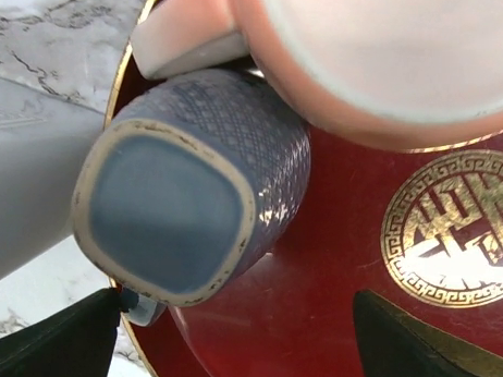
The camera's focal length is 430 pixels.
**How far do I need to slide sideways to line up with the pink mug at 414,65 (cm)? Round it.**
right: 4

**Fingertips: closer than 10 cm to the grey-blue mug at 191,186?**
yep

